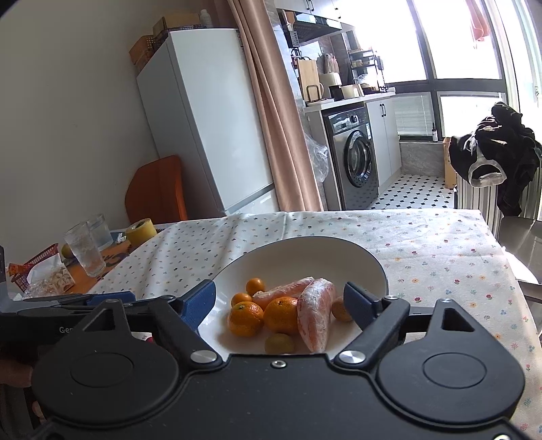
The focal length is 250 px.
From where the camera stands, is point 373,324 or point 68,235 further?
point 68,235

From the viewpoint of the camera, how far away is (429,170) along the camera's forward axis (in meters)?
2.26

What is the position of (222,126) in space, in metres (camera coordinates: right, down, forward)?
(-0.248, -0.428, 1.036)

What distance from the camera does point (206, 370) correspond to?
5.1 centimetres

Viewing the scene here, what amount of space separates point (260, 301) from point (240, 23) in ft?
4.27

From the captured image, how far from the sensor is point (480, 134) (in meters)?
0.73

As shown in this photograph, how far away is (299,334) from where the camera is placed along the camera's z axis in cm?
22.1

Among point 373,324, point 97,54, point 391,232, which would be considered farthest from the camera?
point 97,54

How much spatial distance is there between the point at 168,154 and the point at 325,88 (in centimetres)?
141.1

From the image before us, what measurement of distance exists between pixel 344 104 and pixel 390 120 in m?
0.90

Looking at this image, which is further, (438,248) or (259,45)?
(259,45)

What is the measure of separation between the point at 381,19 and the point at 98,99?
2673mm

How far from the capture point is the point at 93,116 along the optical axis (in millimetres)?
1015

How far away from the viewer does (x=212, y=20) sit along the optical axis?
1019 millimetres

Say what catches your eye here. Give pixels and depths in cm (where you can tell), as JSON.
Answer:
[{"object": "red basket", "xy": [32, 262]}, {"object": "pink curtain", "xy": [278, 118], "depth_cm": 116.4}, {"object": "white fridge", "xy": [203, 118], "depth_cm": 96.8}, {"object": "washing machine", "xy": [356, 159], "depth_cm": 178.7}]

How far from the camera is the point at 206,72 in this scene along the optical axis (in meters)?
0.93

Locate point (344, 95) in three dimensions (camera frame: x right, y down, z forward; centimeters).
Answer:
(50.1, -97.4, 171.1)

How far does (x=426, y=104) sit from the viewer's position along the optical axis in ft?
6.79
